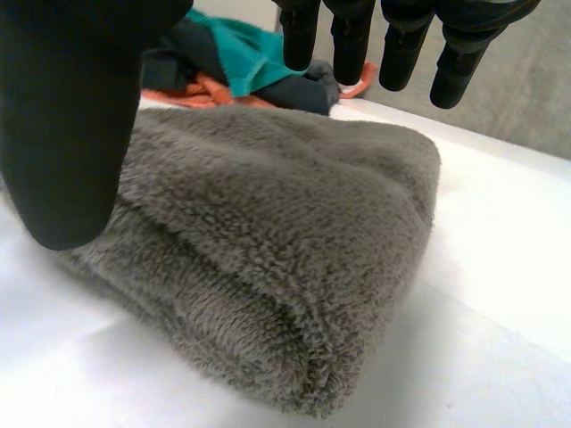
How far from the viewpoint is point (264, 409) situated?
125 millimetres

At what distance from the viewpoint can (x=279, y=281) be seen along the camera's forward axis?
108 millimetres

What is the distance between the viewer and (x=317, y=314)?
0.104m

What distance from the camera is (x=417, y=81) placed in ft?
2.208

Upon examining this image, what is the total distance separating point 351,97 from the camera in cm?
72.1

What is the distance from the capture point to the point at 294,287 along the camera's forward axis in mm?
107
